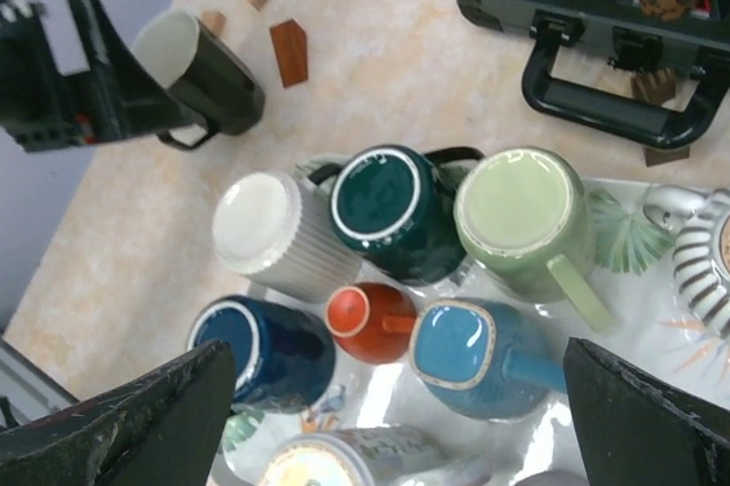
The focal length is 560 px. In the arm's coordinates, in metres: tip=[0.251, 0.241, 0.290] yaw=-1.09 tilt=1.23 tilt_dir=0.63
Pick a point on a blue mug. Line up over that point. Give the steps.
Blue mug: pixel (277, 336)
Spot straight below the gripper: (554, 422)
Gap right in the picture: about -0.184 m
Gap up in the picture: about 0.060 m
Picture right, in the arm's axes = (cos(yaw), sin(yaw)) = (cos(-1.09), sin(-1.09)) = (0.462, -0.887)
Picture up, in the arm's axes = (-sin(yaw), cos(yaw)) = (0.887, 0.462)
Move = gap right * picture right + gap up * picture up = -0.184 * (0.462, -0.887) + 0.060 * (0.887, 0.462) = (-0.032, 0.191) m
Goal = tip + move = (0.251, 0.241) + (-0.032, 0.191) = (0.219, 0.432) m
Length of the move = sqrt((-0.032)^2 + 0.191^2) = 0.194 m
Already lined up (within 0.02 m)? 0.194 >= 0.02, so no
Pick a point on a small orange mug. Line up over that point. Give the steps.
Small orange mug: pixel (368, 310)
Spot straight below the gripper: (554, 422)
Gap right in the picture: about -0.117 m
Gap up in the picture: about 0.076 m
Picture right, in the arm's axes = (cos(yaw), sin(yaw)) = (cos(-1.09), sin(-1.09)) = (0.462, -0.887)
Picture up, in the arm's axes = (-sin(yaw), cos(yaw)) = (0.887, 0.462)
Move = gap right * picture right + gap up * picture up = -0.117 * (0.462, -0.887) + 0.076 * (0.887, 0.462) = (0.013, 0.139) m
Goal = tip + move = (0.251, 0.241) + (0.013, 0.139) = (0.264, 0.380) m
Length of the move = sqrt(0.013^2 + 0.139^2) = 0.140 m
Already lined up (within 0.02 m)? 0.140 >= 0.02, so no
